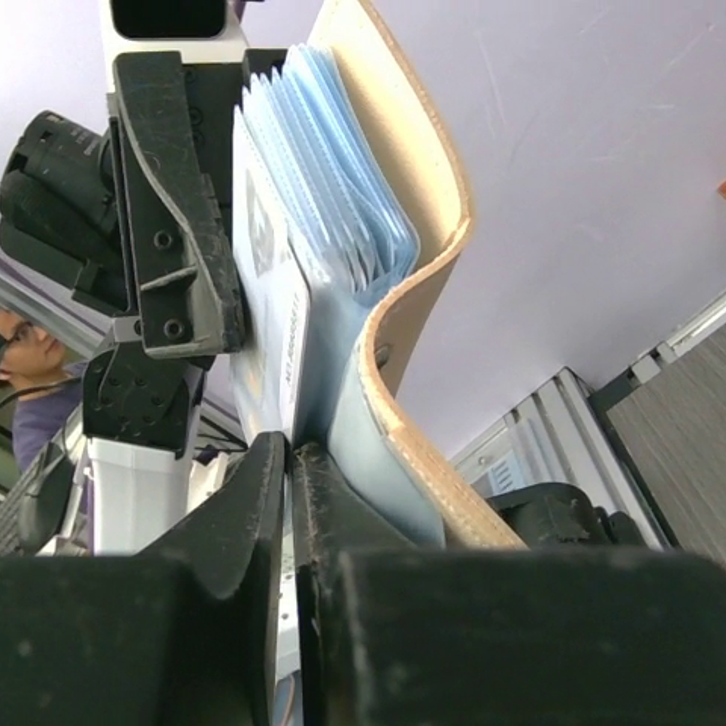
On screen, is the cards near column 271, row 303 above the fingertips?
yes
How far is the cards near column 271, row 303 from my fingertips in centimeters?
3.4 cm
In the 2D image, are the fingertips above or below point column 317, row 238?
below
